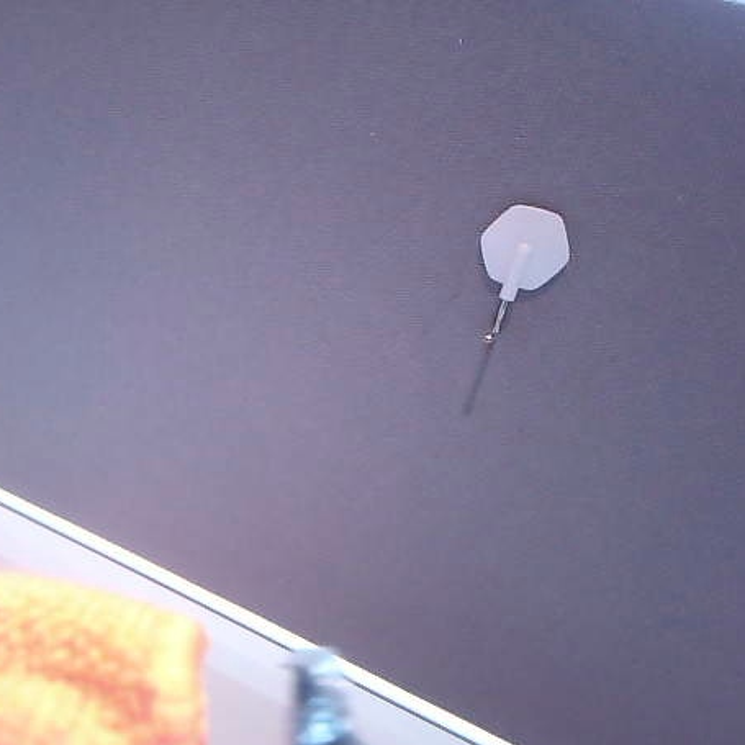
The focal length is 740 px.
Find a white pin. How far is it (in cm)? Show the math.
Position in the image: (524, 249)
Edges: (480, 240), (533, 289)
Size in the image = √((533 − 480)² + (289 − 240)²) = 72 px
True size ≈ 2.7 cm
Depth = focal length × true size / size in the image = 740 × 2.7 / 72 = 27.8 cm
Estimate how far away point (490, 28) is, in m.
0.25
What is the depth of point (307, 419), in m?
0.34
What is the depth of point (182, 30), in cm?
28.8
